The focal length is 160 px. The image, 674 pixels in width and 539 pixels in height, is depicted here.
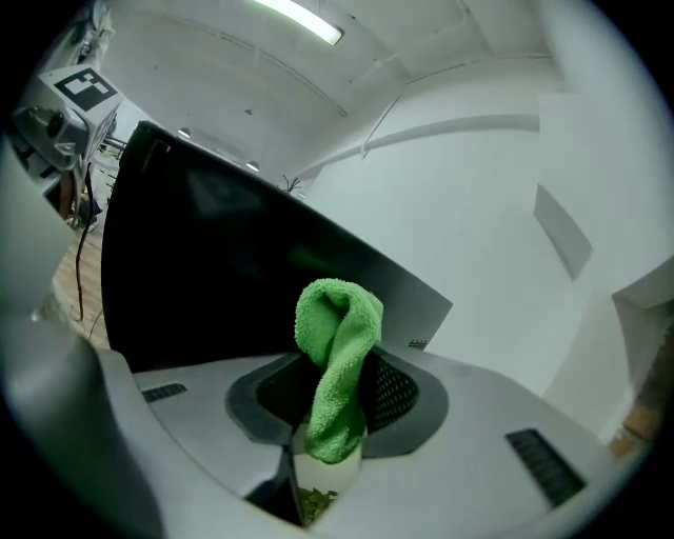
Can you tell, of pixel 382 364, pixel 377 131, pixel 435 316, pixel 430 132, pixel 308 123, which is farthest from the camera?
pixel 308 123

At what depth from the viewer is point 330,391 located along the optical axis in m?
0.073

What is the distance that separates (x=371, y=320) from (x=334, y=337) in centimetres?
2.6

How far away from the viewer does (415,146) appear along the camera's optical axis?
0.792 metres

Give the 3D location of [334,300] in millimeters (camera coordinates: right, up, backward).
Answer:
(-3, -20, -89)

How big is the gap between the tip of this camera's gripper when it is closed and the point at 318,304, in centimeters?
3.7

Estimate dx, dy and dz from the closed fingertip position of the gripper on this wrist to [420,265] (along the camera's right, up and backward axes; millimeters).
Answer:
(324, 53, -481)

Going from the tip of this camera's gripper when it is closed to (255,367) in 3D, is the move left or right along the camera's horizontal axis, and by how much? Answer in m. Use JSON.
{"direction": "left", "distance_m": 0.031}

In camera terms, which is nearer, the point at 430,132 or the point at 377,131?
the point at 430,132

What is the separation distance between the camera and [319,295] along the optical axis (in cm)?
8.6

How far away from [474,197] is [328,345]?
2.364 ft

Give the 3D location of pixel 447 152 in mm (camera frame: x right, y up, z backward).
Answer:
(539, 575, -612)

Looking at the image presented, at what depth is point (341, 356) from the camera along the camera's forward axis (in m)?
0.078

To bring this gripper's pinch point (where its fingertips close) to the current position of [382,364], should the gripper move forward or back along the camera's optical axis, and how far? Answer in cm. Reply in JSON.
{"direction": "back", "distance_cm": 3.7}

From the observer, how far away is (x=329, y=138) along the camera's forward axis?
2200 mm

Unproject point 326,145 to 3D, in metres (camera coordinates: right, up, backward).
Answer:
(-0.205, 1.849, -2.107)

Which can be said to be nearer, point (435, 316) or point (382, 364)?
point (382, 364)

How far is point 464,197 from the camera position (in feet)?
1.663

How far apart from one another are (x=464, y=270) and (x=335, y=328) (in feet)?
1.825

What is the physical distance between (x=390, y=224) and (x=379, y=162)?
0.598 m

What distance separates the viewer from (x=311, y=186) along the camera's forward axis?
6.848ft

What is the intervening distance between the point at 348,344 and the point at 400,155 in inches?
45.67

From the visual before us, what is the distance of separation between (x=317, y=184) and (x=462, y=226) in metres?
1.819

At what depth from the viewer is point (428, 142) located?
723mm

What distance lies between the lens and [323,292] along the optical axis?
8.6 centimetres

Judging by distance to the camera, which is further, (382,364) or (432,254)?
(432,254)

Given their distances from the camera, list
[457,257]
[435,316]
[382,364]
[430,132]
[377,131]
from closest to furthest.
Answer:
[382,364] → [435,316] → [457,257] → [430,132] → [377,131]
